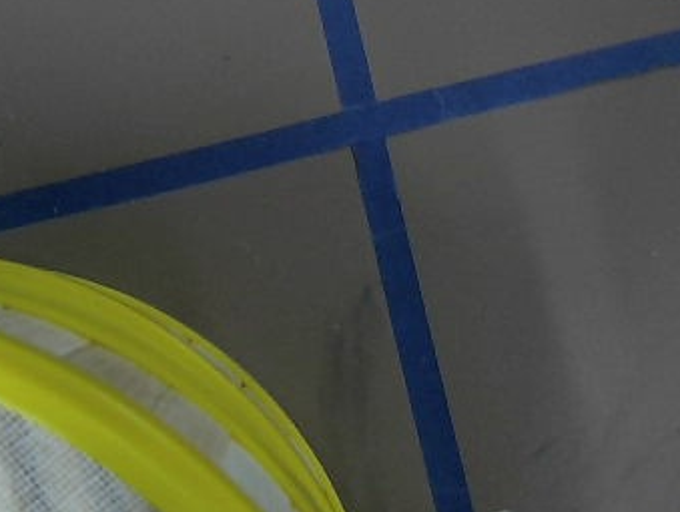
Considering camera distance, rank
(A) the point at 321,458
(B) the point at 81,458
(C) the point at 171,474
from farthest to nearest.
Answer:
(A) the point at 321,458 > (B) the point at 81,458 > (C) the point at 171,474

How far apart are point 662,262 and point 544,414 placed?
2.11 inches

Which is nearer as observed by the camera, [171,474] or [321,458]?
[171,474]

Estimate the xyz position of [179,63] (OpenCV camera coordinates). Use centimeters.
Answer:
(-4.6, -5.5, 26.1)

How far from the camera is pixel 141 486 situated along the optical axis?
0.129 m

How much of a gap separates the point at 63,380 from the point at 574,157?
0.176 meters

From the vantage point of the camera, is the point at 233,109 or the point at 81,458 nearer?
the point at 81,458

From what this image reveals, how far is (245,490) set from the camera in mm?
138

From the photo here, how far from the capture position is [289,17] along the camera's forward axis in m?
0.263

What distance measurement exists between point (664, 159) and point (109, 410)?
18.9 cm

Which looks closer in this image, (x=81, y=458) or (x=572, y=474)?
(x=81, y=458)

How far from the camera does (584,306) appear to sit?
0.262 meters

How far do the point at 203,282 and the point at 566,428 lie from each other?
108 millimetres

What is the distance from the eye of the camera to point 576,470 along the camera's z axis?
10.22 inches

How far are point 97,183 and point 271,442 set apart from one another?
103mm

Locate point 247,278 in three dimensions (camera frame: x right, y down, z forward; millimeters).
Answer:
(-26, 6, 259)

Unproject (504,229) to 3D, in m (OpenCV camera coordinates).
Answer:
(0.046, -0.007, 0.262)

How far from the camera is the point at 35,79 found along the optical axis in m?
0.260

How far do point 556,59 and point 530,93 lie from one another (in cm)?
1.2

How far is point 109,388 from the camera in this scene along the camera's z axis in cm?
13.6

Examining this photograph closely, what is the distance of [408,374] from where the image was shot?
0.259 m

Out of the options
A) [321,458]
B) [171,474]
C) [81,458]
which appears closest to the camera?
[171,474]

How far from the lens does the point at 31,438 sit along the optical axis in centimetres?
15.9
